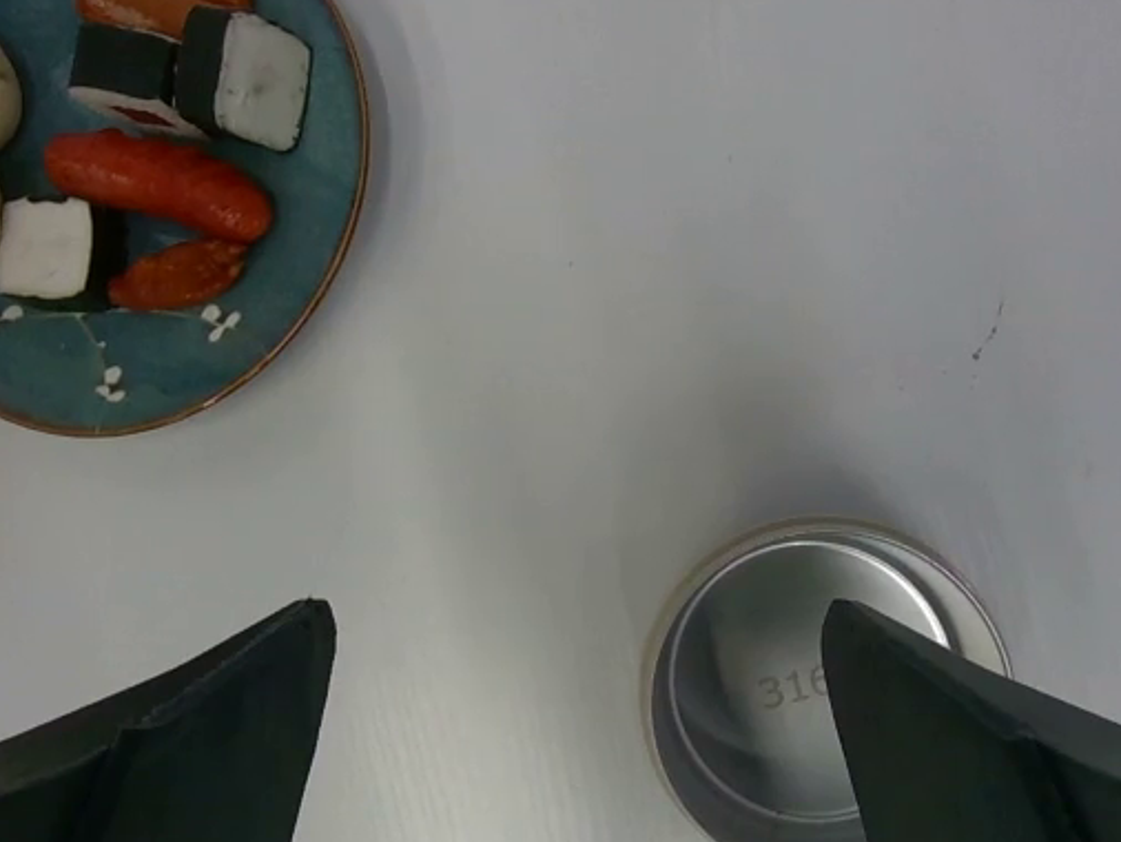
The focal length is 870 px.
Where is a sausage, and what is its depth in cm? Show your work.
Location: (160, 178)
Endpoints: (49, 146), (274, 212)
Apparent size = √((274 − 49)² + (212 − 146)²) = 234 px
Real size ≈ 9.2 cm
Distance = focal length × real size / apparent size = 870 × 9.2 / 234 = 34.2 cm
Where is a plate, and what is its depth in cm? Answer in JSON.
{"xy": [60, 373], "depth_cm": 34.2}
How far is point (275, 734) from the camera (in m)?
0.124
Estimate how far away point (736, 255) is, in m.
0.324
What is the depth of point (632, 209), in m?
0.330
